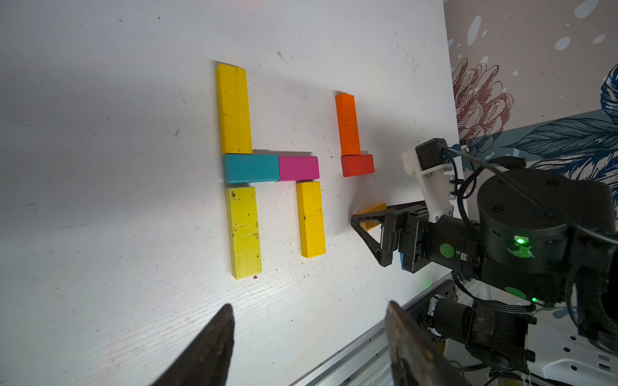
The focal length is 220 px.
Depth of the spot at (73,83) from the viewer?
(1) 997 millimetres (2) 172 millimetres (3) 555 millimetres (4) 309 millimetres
2
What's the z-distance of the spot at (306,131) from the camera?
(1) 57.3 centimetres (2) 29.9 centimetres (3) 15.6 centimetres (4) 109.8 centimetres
2
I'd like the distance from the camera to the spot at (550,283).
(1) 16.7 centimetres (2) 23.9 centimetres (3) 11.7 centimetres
1
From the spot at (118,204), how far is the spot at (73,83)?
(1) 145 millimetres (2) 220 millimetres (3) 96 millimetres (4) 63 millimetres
3
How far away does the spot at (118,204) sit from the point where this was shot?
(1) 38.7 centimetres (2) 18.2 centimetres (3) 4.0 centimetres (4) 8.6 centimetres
2
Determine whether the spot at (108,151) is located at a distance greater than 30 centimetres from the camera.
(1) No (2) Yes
1
